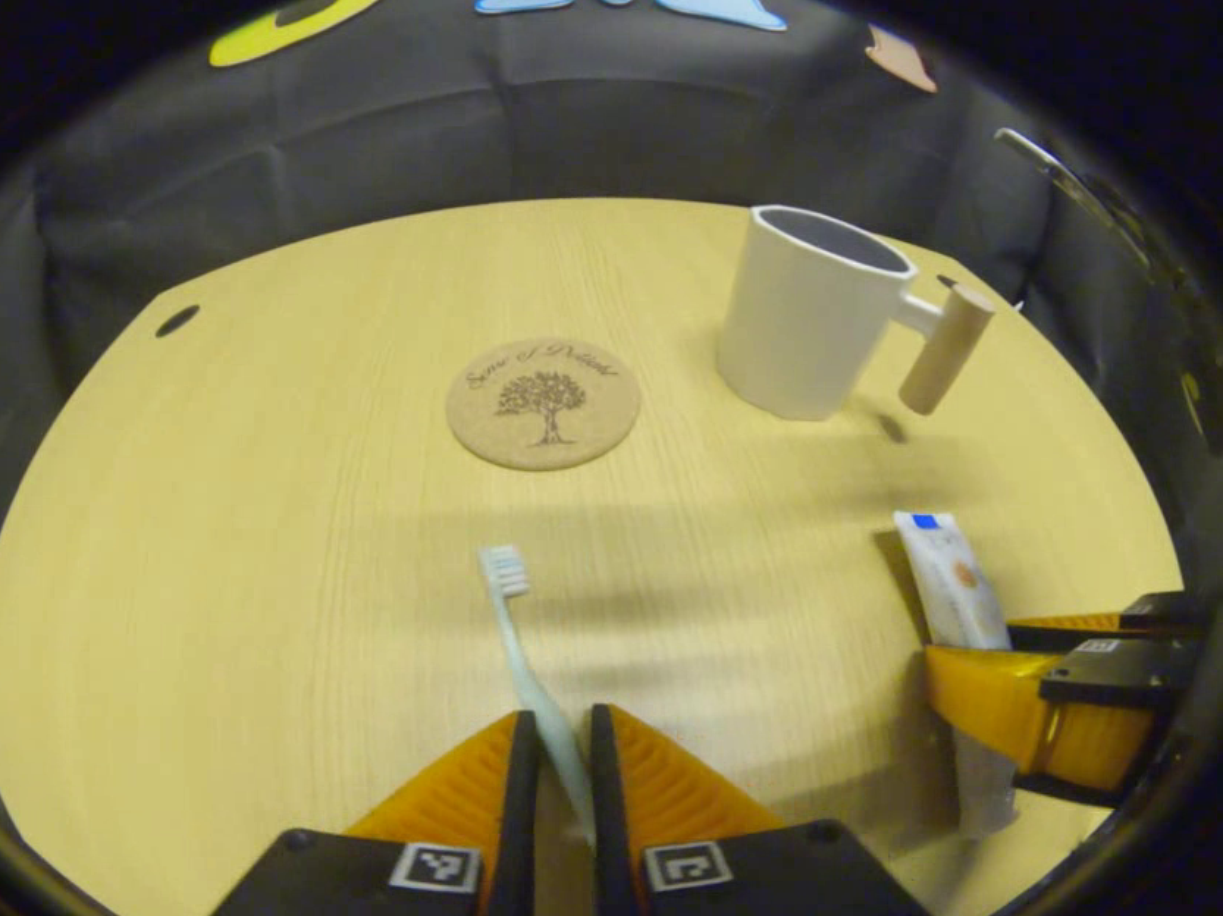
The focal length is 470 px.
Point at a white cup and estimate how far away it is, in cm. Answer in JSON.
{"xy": [824, 279], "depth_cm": 15.3}
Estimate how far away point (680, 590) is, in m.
0.186
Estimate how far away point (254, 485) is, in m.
0.217
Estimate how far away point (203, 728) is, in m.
0.153
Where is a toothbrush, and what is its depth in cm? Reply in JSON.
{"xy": [504, 570], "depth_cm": 18.9}
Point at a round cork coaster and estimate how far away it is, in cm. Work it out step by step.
Location: (542, 397)
Opposite edges: (447, 404), (637, 404)
Span in pixels = 637 − 447 = 190 px
Actual span ≈ 9.9 cm
Depth = focal length × actual span / span in pixels = 470 × 9.9 / 190 = 24.5 cm
